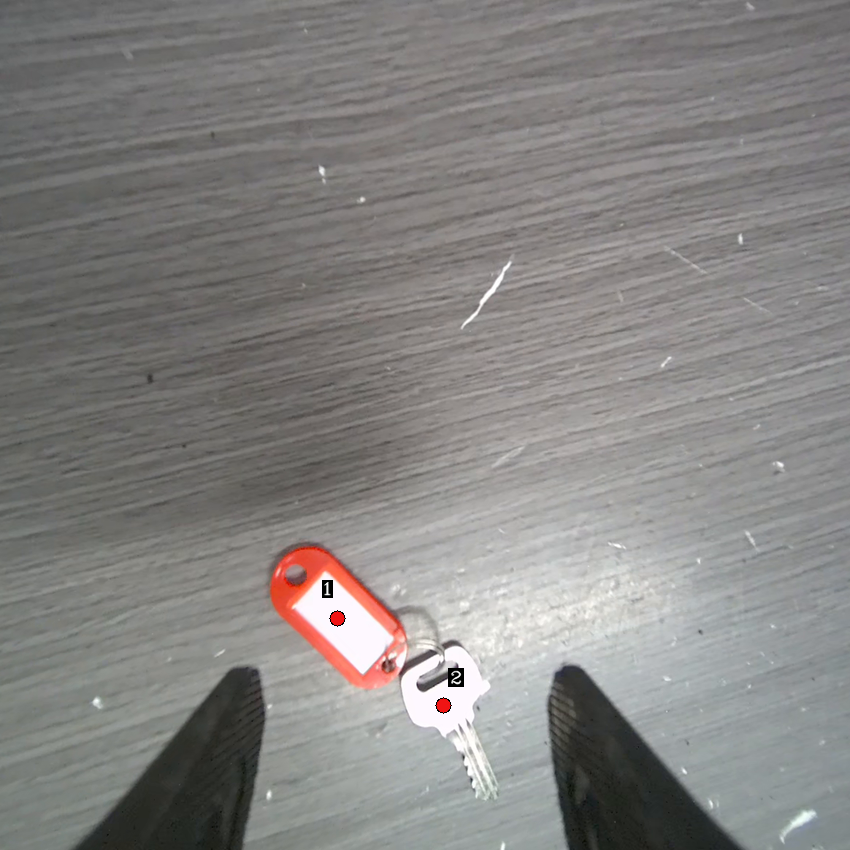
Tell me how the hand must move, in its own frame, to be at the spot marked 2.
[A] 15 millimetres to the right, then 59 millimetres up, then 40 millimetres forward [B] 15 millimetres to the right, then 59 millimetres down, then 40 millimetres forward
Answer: B
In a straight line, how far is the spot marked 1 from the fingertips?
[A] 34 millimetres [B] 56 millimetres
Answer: B
